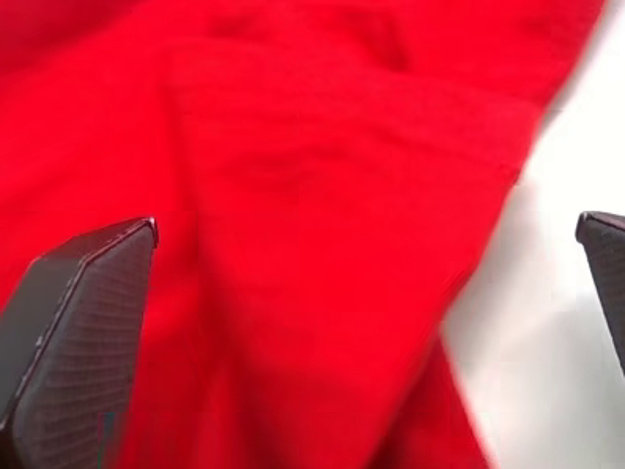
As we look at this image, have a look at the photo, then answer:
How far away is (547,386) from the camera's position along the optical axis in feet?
0.34

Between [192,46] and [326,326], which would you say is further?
[192,46]

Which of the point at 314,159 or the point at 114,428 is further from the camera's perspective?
the point at 314,159

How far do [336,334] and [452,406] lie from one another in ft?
0.07

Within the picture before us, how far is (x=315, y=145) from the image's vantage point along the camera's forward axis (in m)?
0.11

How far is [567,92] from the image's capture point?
0.14 meters

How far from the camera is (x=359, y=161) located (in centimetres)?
10.9

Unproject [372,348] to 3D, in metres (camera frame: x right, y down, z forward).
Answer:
(0.008, 0.016, 0.090)

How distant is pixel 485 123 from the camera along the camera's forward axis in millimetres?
111

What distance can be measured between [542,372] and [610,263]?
0.075ft

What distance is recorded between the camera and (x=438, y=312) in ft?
0.31

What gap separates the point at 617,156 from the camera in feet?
0.43

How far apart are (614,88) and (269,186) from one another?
8.6cm

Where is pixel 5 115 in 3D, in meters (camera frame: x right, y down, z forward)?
(-0.071, -0.027, 0.139)

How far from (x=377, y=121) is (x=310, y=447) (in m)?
0.06

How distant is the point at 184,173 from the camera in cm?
11.8

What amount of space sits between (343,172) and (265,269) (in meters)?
0.02

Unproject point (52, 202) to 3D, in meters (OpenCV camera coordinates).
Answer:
(-0.053, -0.007, 0.124)

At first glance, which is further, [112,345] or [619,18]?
[619,18]

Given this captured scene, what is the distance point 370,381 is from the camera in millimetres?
87

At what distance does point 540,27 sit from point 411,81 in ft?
0.13
